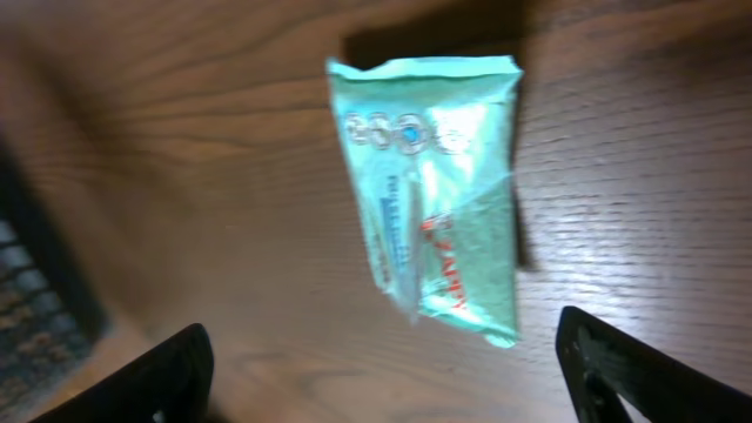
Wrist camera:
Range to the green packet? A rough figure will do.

5 inches.

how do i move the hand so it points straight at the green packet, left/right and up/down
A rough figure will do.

Translate 1 inch right and 2 inches up.

